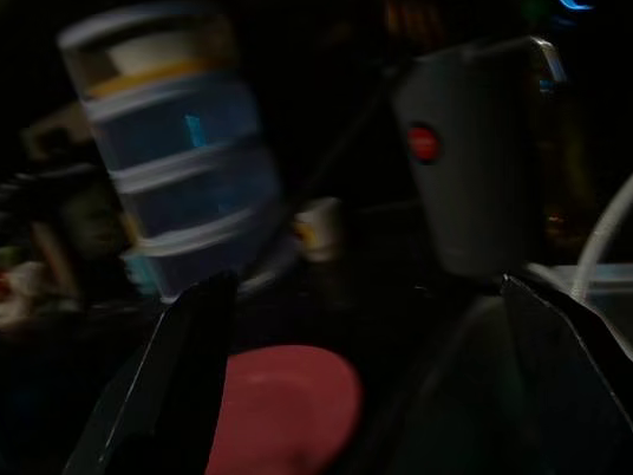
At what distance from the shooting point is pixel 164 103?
62.2 cm

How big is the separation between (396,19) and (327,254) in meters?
0.341

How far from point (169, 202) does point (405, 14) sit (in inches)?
15.93

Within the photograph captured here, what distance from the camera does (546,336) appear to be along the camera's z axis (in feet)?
0.287

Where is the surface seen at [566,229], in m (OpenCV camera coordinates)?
(0.269, -0.009, 0.500)

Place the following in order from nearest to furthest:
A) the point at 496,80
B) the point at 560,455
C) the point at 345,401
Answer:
the point at 560,455 < the point at 345,401 < the point at 496,80

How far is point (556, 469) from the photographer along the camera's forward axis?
7.9 centimetres

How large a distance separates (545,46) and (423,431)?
0.317m

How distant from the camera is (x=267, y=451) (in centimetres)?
35.9

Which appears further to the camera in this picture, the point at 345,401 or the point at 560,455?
the point at 345,401

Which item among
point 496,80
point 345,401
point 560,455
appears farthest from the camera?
point 496,80

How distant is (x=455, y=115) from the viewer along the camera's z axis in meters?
0.450

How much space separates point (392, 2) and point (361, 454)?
518mm

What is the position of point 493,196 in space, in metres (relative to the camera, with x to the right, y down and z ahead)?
(0.180, -0.042, 0.476)

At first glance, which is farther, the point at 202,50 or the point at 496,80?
the point at 202,50

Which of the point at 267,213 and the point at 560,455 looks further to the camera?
the point at 267,213

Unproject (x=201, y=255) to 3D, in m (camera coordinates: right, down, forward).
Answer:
(-0.165, 0.025, 0.688)

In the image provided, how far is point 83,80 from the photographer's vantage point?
2.047ft

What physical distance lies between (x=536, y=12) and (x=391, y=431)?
41.9 cm

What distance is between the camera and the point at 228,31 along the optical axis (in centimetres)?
68.5

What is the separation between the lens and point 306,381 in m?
0.414

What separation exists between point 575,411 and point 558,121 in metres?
0.458

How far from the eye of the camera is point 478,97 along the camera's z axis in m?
0.443
